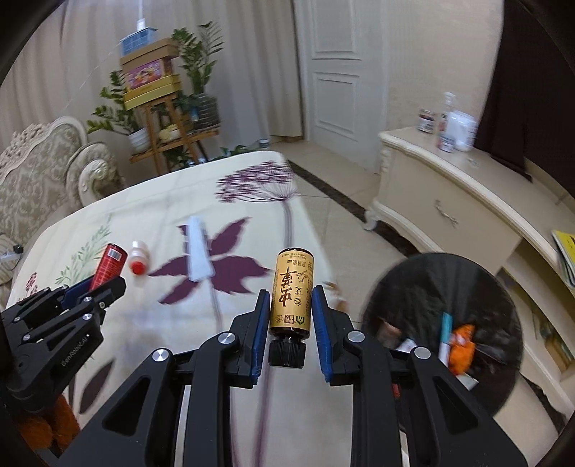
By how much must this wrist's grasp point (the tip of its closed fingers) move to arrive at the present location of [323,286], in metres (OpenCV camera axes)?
(0.028, 0.002, 0.057)

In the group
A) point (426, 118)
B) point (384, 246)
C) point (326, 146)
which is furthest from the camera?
point (326, 146)

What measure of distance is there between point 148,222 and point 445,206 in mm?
863

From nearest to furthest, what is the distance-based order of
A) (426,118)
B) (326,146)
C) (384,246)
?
(426,118) → (384,246) → (326,146)

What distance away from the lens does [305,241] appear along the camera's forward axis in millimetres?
224

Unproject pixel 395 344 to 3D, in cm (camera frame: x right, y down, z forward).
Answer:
(14.7, 14.5, 26.2)

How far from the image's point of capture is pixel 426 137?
735 millimetres

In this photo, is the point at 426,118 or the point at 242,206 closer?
the point at 242,206

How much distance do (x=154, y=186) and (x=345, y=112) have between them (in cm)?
159.4

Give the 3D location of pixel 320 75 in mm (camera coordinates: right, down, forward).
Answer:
(245, -1380, 1443)

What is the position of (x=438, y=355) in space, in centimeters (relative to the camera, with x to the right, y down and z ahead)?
(21.7, 16.6, 23.7)

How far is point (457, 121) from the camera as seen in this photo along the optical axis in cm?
57.5

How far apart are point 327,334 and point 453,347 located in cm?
30.2

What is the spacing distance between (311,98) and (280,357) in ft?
6.84

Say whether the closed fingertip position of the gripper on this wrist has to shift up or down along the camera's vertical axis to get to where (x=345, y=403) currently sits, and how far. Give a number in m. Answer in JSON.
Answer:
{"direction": "down", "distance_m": 0.073}

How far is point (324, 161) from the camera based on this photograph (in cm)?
170.1

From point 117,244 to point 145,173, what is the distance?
1.43 metres

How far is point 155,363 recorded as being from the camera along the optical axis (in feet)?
0.18

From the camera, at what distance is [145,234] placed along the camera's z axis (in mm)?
260

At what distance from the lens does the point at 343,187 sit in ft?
4.67

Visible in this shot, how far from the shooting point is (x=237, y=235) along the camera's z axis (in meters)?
0.24

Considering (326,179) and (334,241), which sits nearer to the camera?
(334,241)

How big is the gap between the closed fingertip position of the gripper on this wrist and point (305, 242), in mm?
101

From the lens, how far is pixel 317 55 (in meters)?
1.32

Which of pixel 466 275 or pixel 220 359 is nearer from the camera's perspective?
pixel 220 359

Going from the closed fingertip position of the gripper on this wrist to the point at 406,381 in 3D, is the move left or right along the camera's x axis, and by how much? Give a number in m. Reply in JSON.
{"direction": "right", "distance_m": 0.040}

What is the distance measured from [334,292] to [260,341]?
0.369ft
